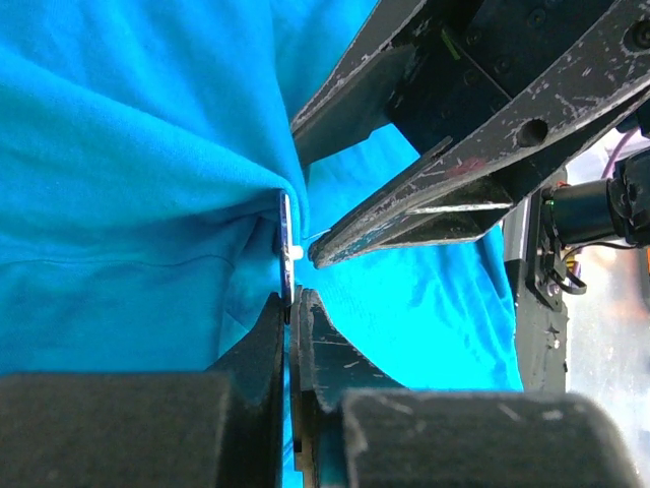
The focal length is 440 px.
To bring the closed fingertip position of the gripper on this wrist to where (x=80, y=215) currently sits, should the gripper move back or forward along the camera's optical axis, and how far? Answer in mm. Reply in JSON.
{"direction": "back", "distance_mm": 20}

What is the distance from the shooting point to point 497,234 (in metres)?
0.369

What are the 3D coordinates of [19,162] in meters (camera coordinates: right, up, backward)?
(-0.087, 0.023, -0.119)

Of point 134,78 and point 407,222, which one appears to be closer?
point 134,78

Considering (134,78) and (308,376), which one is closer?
(308,376)

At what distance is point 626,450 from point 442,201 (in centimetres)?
13.2

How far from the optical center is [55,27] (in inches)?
5.22

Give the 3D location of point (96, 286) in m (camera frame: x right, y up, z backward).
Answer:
(-0.073, -0.014, -0.136)

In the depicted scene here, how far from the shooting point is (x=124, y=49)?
0.459ft

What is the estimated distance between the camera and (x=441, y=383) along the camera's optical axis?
3.4 cm

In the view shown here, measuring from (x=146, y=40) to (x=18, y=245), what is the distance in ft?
0.264

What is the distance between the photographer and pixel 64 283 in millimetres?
131

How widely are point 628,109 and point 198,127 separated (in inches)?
5.10

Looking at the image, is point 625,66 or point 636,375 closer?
point 625,66

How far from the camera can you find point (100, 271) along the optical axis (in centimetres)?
13.7

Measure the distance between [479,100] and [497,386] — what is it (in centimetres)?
15.9

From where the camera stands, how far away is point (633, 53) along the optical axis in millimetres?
118

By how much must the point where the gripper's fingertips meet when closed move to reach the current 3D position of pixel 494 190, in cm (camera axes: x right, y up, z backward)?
(7.4, 4.0, -2.2)

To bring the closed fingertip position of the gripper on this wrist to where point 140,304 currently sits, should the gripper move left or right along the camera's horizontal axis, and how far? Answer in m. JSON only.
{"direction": "left", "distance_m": 0.051}

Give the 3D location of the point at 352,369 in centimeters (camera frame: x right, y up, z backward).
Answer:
(0.5, -2.4, -8.3)

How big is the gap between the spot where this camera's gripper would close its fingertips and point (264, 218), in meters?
0.031

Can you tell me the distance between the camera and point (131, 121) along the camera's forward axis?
12.3 centimetres

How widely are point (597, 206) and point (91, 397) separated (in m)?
0.495

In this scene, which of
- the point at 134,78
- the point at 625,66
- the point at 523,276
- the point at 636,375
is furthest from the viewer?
the point at 636,375

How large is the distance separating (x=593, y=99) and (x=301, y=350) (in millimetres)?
105

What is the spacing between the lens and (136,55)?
0.142 meters

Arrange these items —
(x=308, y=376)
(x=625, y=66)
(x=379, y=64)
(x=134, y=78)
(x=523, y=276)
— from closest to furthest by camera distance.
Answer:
(x=308, y=376) < (x=625, y=66) < (x=134, y=78) < (x=379, y=64) < (x=523, y=276)
